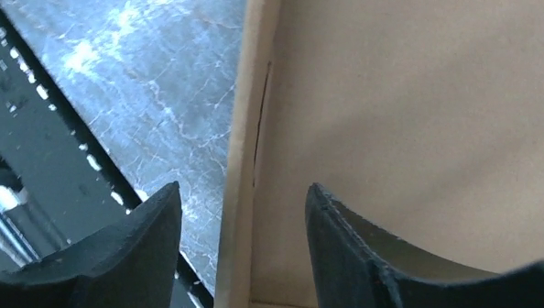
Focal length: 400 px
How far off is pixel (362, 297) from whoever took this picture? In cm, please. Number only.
7.2
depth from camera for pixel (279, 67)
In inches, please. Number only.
6.9
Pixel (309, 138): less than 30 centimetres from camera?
Yes
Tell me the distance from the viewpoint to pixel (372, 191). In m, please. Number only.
0.190
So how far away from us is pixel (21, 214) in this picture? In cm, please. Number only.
19.6
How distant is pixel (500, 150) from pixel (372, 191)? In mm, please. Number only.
59
